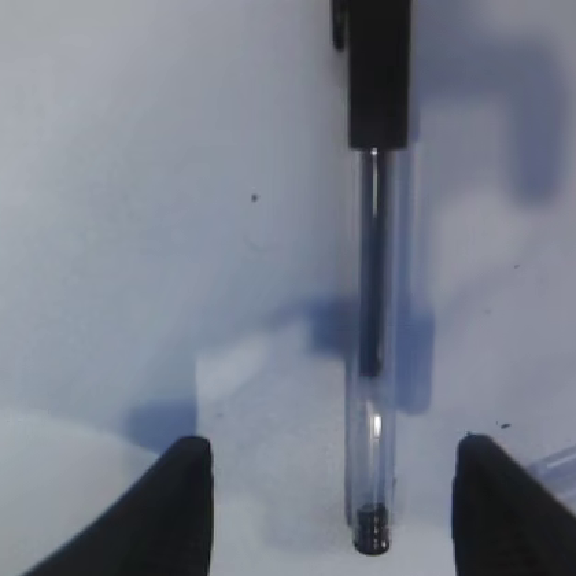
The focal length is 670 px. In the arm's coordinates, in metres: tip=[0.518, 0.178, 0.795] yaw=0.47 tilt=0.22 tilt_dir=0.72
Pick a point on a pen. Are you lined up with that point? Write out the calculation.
Pen: at (372, 28)
Spot straight below the gripper: (314, 431)
Error right in the picture: about 0.009 m
Error up in the picture: about 0.077 m
Picture right, in the arm's axes = (cos(yaw), sin(yaw)) = (cos(0.47), sin(0.47)) = (0.892, 0.453)
Picture up, in the arm's axes = (-sin(yaw), cos(yaw)) = (-0.453, 0.892)
Move = error right * picture right + error up * picture up = 0.009 * (0.892, 0.453) + 0.077 * (-0.453, 0.892) = (-0.027, 0.073) m
New position = tip + move = (0.518, 0.178) + (-0.027, 0.073) = (0.491, 0.251) m
Distance to move = sqrt((-0.027)^2 + 0.073^2) = 0.078 m
Lined up (within 0.02 m)? 0.078 >= 0.02, so no
